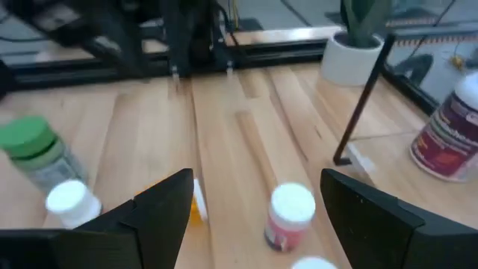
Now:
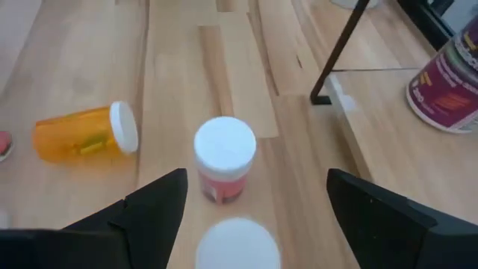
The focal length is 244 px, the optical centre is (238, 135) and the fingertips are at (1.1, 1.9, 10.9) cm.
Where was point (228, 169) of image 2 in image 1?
[298, 221]
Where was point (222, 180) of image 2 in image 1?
[291, 230]
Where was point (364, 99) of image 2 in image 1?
[378, 160]
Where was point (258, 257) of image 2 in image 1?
out of view
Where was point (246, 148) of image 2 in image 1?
[307, 206]
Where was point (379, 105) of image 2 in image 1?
[391, 163]
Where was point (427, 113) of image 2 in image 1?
[430, 167]
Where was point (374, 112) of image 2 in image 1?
[388, 169]
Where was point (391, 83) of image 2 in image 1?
[397, 145]
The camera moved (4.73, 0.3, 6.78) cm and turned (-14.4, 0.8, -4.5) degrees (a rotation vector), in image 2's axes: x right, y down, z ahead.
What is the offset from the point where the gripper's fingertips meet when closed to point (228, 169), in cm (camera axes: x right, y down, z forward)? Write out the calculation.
Same point in image 1: (298, 221)
Lens distortion: small
Corrected for the turn = (298, 221) rotated by (14.4, -0.8, 4.5) degrees = (287, 160)
Shift in x = 287 - 228 = 59 px
Pixels from centre = 287 - 238 = 49 px
Depth = (focal length * move right - pixels from centre * move ahead) / shift = (244 * 4.73 - 49 * 6.78) / 59 = (1154.12 - 332.22) / 59 = 821.9 / 59 = 13.9 cm
Right of the camera = (x - centre x) * depth / focal length = (228 - 238) * 13.9 / 244 = -0.6 cm
Down from the camera = (y - centre y) * depth / focal length = (169 - 135) * 13.9 / 244 = 1.9 cm
Offset = (right, down, depth) - fingertips = (-0.6, 1.9, 13.9) - (1.1, 1.9, 10.9) = (-1.7, 0.0, 3.0) cm
Is that point where the fingertips would close? no
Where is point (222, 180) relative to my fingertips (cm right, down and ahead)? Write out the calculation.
Same point in image 1: (291, 230)
Lens distortion: small
Corrected for the turn = (291, 230) rotated by (14.4, -0.8, 4.5) degrees = (279, 168)
Shift in x = 279 - 222 = 57 px
Pixels from centre = 279 - 238 = 41 px
Depth = (focal length * move right - pixels from centre * move ahead) / shift = (244 * 4.73 - 41 * 6.78) / 57 = (1154.12 - 277.98) / 57 = 876.14 / 57 = 15.4 cm
Right of the camera = (x - centre x) * depth / focal length = (222 - 238) * 15.4 / 244 = -1.0 cm
Down from the camera = (y - centre y) * depth / focal length = (180 - 135) * 15.4 / 244 = 2.8 cm
Offset = (right, down, depth) - fingertips = (-1.0, 2.8, 15.4) - (1.1, 1.9, 10.9) = (-2.1, 0.9, 4.5) cm
Is that point where the fingertips would close? no
